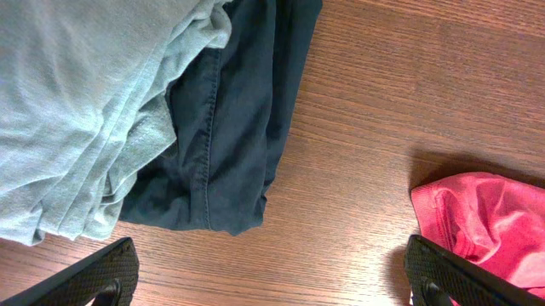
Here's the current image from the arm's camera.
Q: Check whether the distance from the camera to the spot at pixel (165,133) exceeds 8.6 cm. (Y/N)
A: Y
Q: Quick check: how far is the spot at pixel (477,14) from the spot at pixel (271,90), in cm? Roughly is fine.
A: Roughly 16 cm
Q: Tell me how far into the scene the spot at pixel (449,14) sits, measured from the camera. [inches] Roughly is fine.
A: Roughly 8 in
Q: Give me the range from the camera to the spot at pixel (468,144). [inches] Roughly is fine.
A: Roughly 9 in
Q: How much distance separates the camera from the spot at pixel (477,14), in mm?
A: Roughly 196 mm
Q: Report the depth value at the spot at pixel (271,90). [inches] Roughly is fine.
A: Roughly 7 in
